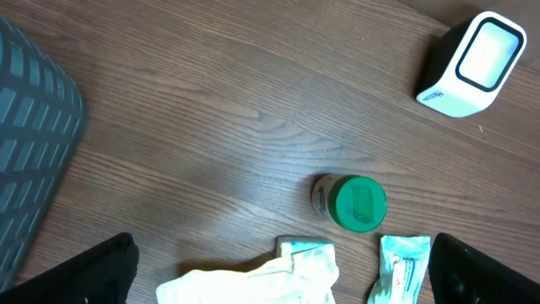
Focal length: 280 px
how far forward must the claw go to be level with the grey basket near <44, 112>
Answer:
148mm.
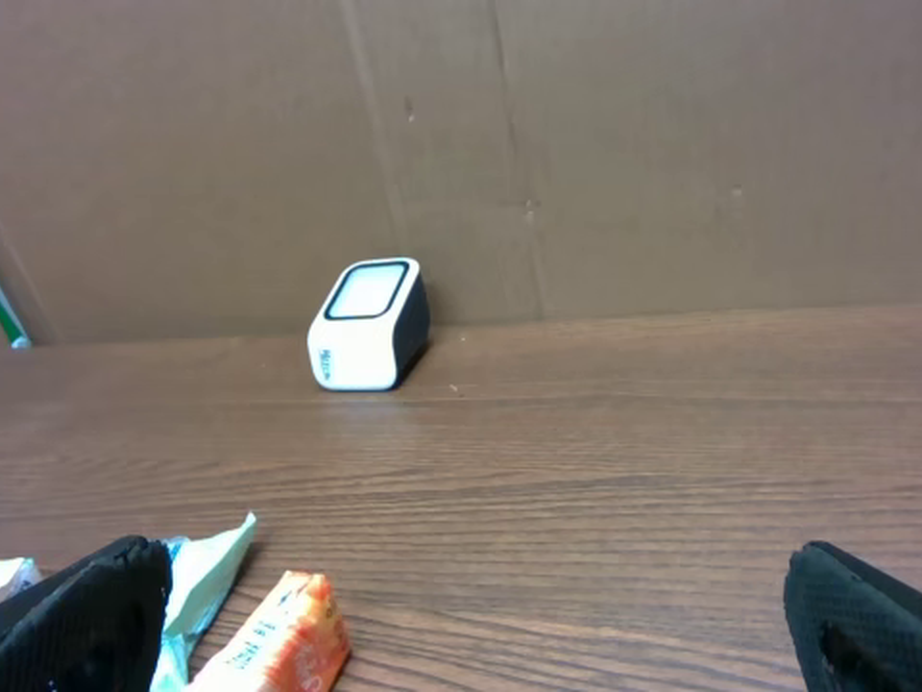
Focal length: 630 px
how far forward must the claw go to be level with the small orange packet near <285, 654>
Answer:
114mm.
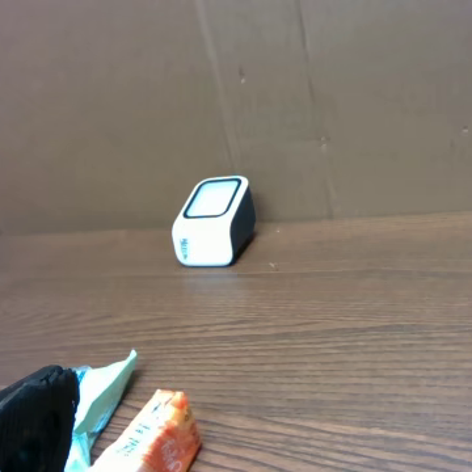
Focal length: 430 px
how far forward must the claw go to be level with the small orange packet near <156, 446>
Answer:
114mm.
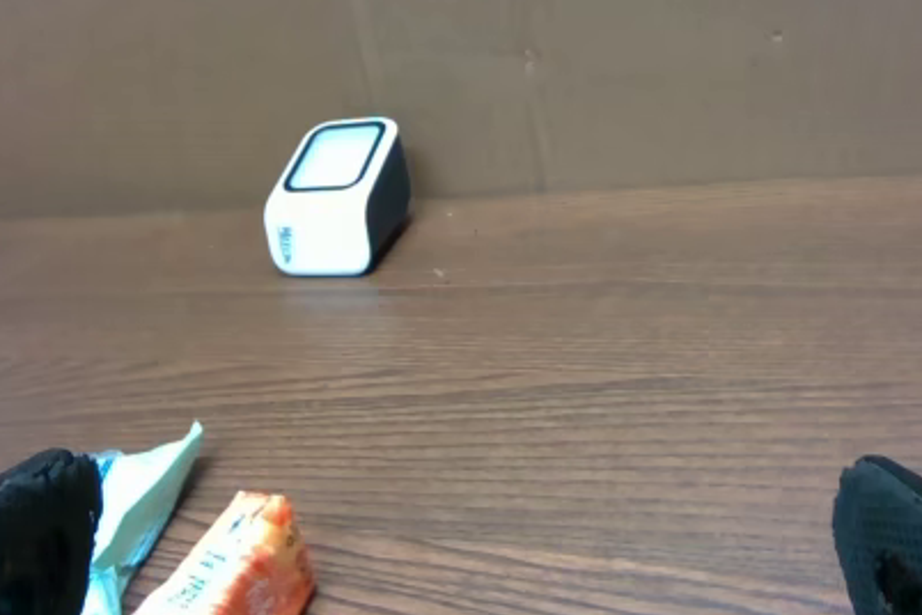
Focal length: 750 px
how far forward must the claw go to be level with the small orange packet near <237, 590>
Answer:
114mm.
